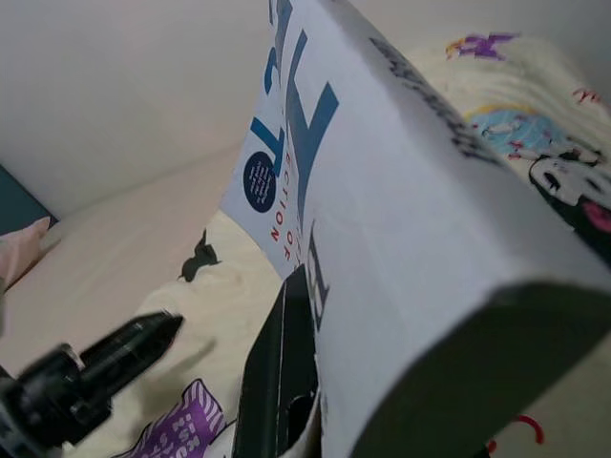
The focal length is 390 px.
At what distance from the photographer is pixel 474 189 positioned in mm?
44

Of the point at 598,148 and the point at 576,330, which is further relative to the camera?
the point at 598,148

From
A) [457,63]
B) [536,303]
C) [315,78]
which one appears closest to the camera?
[536,303]

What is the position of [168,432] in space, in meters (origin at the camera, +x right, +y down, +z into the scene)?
(-0.109, 0.167, 0.306)

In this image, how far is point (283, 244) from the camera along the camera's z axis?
171 mm

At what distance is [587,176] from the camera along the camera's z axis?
1.256ft

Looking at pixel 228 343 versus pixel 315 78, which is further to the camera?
pixel 228 343

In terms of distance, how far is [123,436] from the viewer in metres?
0.320

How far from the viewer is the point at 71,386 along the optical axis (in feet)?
0.828

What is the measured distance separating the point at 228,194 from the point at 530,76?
2.019ft

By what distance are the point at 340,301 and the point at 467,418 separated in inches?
0.90

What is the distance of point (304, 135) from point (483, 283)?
0.175 ft

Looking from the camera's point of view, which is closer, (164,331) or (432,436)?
(432,436)

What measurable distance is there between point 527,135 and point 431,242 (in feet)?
1.553

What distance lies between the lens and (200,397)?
316 millimetres

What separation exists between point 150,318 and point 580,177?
42.1 centimetres

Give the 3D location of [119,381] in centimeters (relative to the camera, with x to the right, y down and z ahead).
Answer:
(-13.2, 11.2, 27.3)

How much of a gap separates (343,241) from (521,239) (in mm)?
28

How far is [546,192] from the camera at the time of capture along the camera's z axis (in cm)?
35.3

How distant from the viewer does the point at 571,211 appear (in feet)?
1.103

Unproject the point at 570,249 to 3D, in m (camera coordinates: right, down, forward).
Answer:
(0.028, 0.003, 0.040)

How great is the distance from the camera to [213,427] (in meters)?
0.293

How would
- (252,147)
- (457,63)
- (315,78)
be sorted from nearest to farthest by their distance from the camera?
1. (315,78)
2. (252,147)
3. (457,63)
